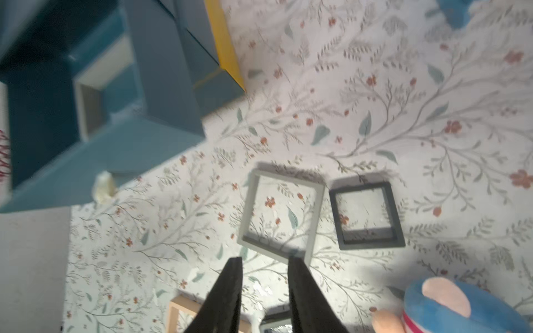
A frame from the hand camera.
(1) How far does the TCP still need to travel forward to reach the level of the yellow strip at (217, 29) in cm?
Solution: I'd say 29.5cm.
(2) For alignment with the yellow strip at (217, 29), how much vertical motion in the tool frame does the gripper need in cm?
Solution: Jog 13.4cm up.
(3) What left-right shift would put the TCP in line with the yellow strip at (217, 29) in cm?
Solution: About 7.9cm left, I think.
